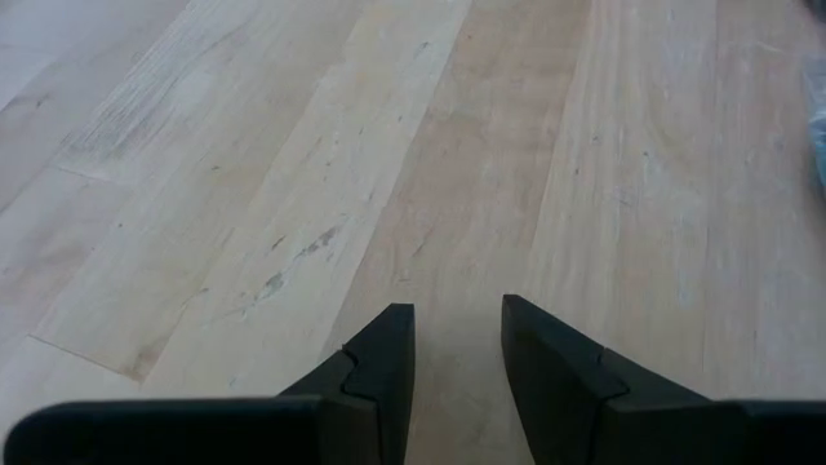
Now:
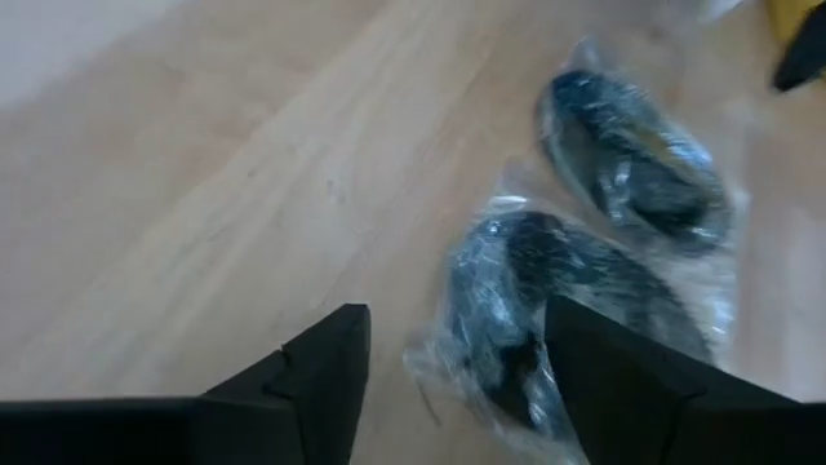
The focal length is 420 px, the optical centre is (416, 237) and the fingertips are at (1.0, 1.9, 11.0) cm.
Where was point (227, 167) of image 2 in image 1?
[554, 173]
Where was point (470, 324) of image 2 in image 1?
out of view
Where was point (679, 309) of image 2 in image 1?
out of view
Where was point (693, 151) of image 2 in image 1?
out of view
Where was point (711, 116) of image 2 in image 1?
out of view
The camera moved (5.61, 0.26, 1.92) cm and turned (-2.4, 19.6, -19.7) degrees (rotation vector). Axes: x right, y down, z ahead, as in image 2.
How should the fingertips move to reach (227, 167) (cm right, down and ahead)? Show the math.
Match in image 1: (554, 173)
Lens distortion: small
Corrected for the turn = (554, 173) rotated by (2.4, -19.6, 19.7) degrees = (424, 183)
Parallax in x = 424 - 227 = 197 px
Pixels from centre = 424 - 416 = 8 px
Depth = (focal length · move right - pixels from centre · move ahead) / parallax = (420 · 5.61 - 8 · 1.92) / 197 = (2356.2 - 15.36) / 197 = 2340.84 / 197 = 11.9 cm
Right of the camera = (x - centre x) · depth / focal length = (227 - 416) · 11.9 / 420 = -5.4 cm
Down from the camera = (y - centre y) · depth / focal length = (167 - 237) · 11.9 / 420 = -2.0 cm
From the fingertips = (right, down, depth) - fingertips = (-5.4, -2.0, 11.9) - (1.0, 1.9, 11.0) = (-6.4, -3.9, 0.9) cm
Between the fingers? no
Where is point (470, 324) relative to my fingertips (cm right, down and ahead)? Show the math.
Match in image 1: out of view, so can't triangulate
Depth by eye ≈ 11.5 cm
Right of the camera = (x - centre x) · depth / focal length = (470 - 416) · 11.5 / 420 = 1.5 cm
Down from the camera = (y - centre y) · depth / focal length = (324 - 237) · 11.5 / 420 = 2.4 cm
From the fingertips = (right, down, depth) - fingertips = (1.5, 2.4, 11.5) - (1.0, 1.9, 11.0) = (0.5, 0.5, 0.5) cm
Between the fingers? yes
